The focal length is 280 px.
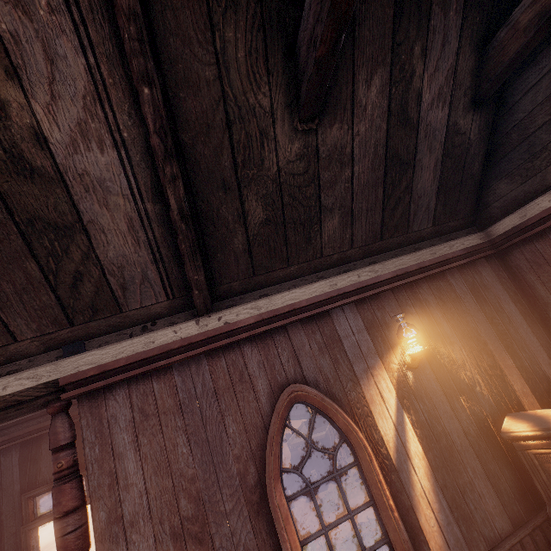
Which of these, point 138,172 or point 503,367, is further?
point 503,367

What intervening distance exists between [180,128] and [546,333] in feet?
18.1

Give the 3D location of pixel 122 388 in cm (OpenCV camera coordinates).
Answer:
(-158, 117, 286)

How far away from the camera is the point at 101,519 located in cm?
246

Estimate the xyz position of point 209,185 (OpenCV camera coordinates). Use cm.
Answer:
(-69, -94, 289)

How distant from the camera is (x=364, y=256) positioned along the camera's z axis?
13.3 ft

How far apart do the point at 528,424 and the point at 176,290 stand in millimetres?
4093

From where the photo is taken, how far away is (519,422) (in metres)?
3.04

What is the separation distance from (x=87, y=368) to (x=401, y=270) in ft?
13.0

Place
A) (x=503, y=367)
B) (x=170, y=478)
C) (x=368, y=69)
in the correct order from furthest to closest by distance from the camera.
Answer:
(x=503, y=367) > (x=368, y=69) > (x=170, y=478)

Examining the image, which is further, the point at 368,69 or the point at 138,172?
the point at 368,69

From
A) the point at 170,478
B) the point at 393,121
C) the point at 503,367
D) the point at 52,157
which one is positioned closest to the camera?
the point at 52,157

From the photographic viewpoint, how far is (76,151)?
2383 mm

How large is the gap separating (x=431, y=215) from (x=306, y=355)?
9.50 ft

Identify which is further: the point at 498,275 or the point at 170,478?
the point at 498,275

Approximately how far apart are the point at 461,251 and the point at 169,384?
4425mm

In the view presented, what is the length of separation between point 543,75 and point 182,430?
5904 mm

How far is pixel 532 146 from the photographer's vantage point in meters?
3.69

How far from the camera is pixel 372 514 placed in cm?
718

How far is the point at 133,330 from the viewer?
316 cm

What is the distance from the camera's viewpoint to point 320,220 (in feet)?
11.6

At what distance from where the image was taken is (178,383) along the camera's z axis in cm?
296

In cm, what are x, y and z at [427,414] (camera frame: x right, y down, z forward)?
(182, 166, 329)
